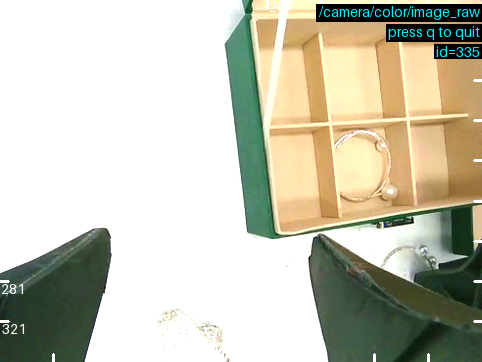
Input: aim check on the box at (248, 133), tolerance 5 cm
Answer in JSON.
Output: {"result": false}
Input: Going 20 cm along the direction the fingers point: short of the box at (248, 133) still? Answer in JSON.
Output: {"result": false}
